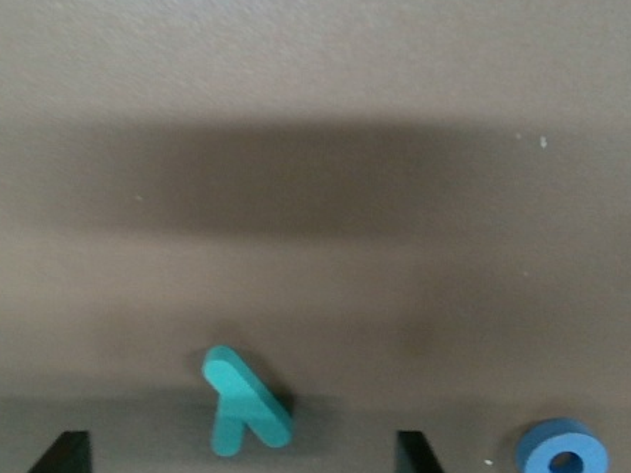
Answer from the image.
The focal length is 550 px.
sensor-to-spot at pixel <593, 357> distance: 17 cm.
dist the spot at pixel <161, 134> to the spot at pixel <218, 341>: 6 cm.
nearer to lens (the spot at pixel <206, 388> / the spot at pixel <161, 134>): The spot at pixel <161, 134>.
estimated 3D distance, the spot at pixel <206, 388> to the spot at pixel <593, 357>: 11 cm.
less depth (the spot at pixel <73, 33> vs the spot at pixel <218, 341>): The spot at pixel <73, 33>.
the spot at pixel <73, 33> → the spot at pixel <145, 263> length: 6 cm.
